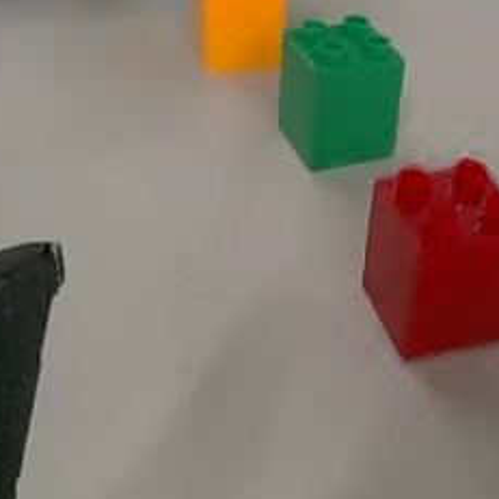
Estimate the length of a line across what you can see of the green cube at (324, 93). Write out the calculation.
Real span ≈ 4.1 cm
Edge pixels: (281, 93), (400, 93)
Apparent span = 400 - 281 = 119 px
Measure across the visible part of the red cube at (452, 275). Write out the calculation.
Real span ≈ 4.5 cm
Edge pixels: (432, 172), (466, 345)
Apparent span = √((466 - 432)² + (345 - 172)²) = 176 px
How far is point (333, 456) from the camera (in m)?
0.20
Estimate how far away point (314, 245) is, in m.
0.27
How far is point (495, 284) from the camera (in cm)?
21.0
